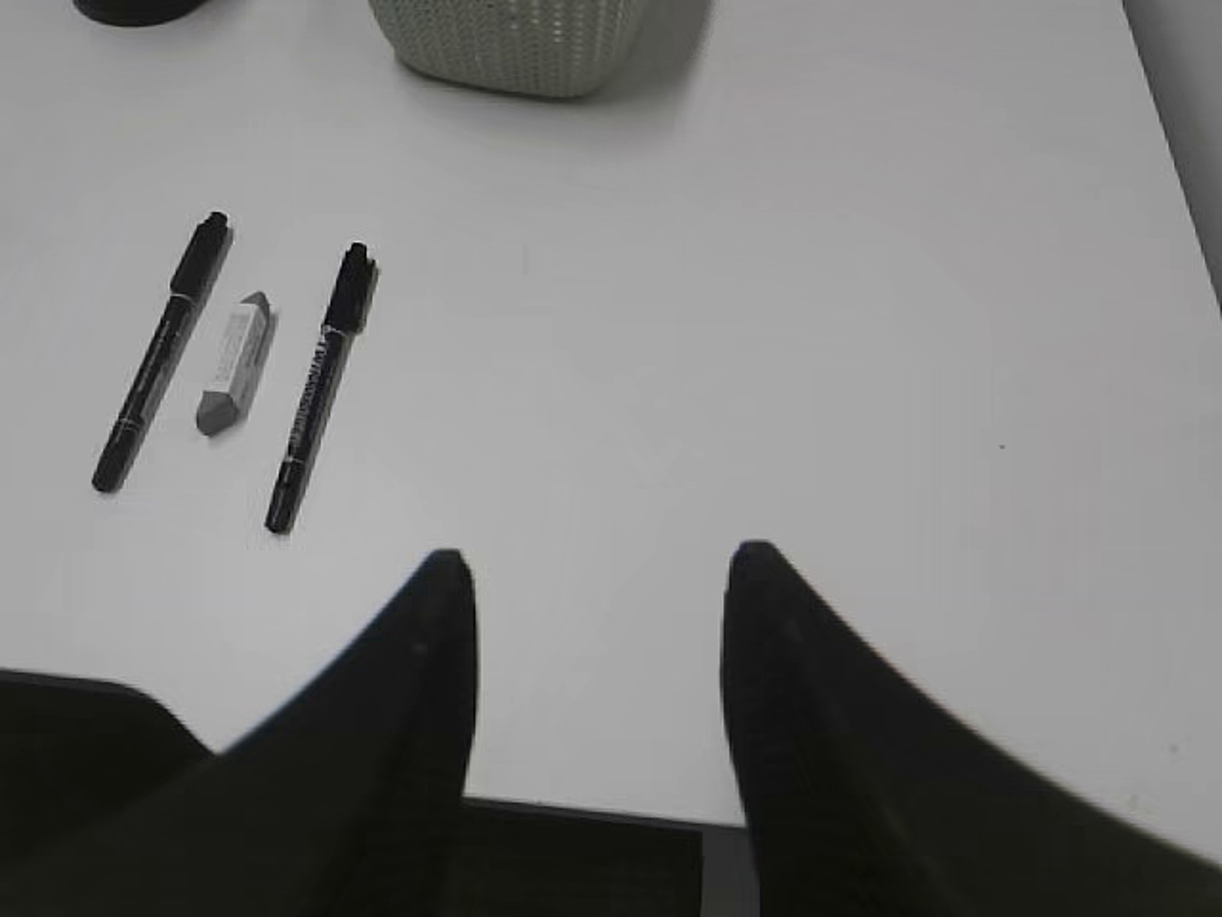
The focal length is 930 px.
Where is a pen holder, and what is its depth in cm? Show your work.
Location: (554, 48)
Opposite edges: (396, 48), (629, 48)
Apparent size = 629 − 396 = 233 px
Actual size ≈ 11.7 cm
Distance = focal length × actual size ÷ apparent size = 930 × 11.7 ÷ 233 = 46.7 cm
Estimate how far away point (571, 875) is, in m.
0.308
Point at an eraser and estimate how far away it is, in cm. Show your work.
Location: (226, 396)
Opposite edges: (215, 433), (262, 292)
Apparent size = √((262 − 215)² + (433 − 292)²) = 149 px
Actual size ≈ 6.3 cm
Distance = focal length × actual size ÷ apparent size = 930 × 6.3 ÷ 149 = 39.3 cm
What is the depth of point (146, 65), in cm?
48.3
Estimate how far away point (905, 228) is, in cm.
45.1
